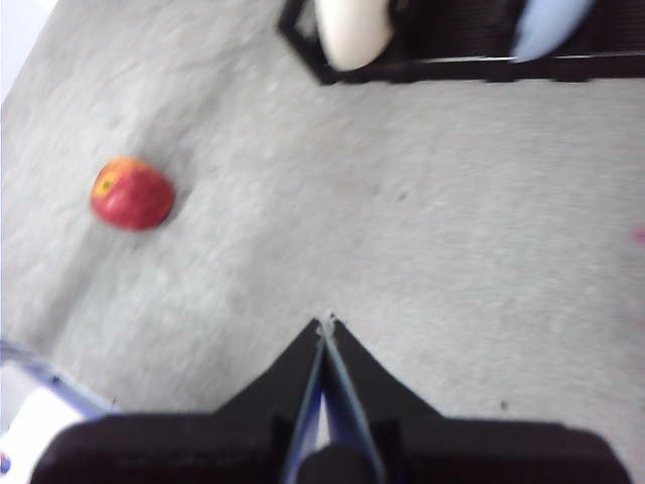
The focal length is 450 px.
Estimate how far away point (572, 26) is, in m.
0.265
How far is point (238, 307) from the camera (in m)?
0.402
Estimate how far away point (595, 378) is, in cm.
26.7
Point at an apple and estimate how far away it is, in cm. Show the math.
Location: (133, 197)
Endpoints: (118, 224), (148, 164)
Apparent size = √((148 − 118)² + (224 − 164)²) = 67 px
True size ≈ 6.7 cm
Depth = focal length × true size / apparent size = 450 × 6.7 / 67 = 45.0 cm
